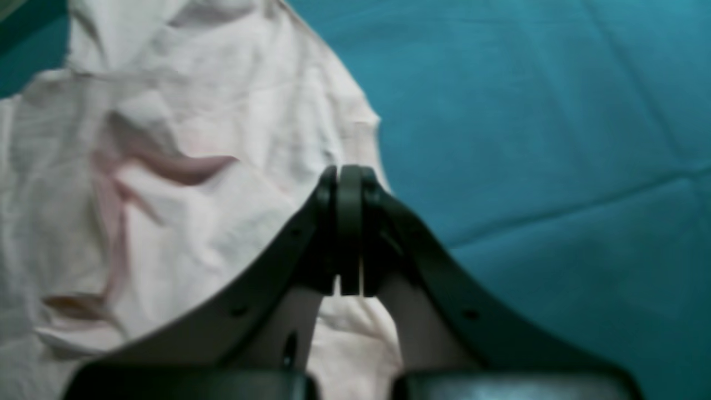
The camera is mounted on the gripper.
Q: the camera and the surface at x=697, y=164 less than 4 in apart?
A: no
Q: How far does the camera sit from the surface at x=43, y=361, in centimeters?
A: 22.6 cm
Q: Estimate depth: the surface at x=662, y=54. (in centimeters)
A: 23.7 cm
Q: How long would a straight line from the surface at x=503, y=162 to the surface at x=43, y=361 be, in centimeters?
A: 38.2 cm
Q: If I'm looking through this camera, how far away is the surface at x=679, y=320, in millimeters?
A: 193 mm
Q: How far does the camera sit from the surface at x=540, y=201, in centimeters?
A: 22.2 cm
